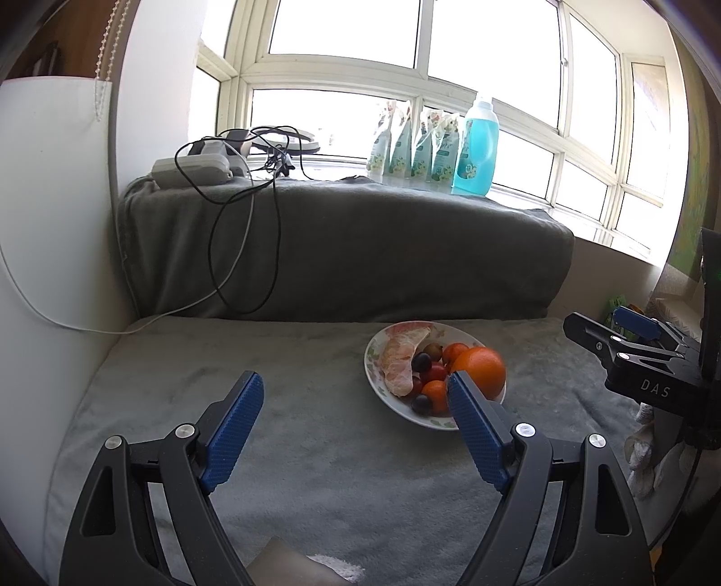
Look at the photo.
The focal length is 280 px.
[request] Could you check if the spot at (422, 219) is closer to the camera than 70 centimeters? Write 1 for yes and 0 for no.
[reply] 1
[request] For this image, is the camera closer to the spot at (178, 373) or not, when compared with the spot at (142, 284)? Write 1 for yes and 0 for no.
[reply] 1
[request] I want to know how far the spot at (158, 396) is from the camera. I need it in centimeters.
[reply] 24.9 centimeters
[request] Estimate depth: the spot at (529, 253). I need it in centimeters.
[reply] 43.0 centimeters
[request] How much larger is the depth of the spot at (385, 156) than that of the spot at (311, 436) (centimeters)?
[reply] 42.9 centimeters
[request] The spot at (311, 436) from the spot at (529, 253), distance (centimeters)?
[reply] 46.1 centimeters
[request] I want to know how far the spot at (178, 373) is from the spot at (385, 156). I need it in centimeters.
[reply] 69.1 centimeters
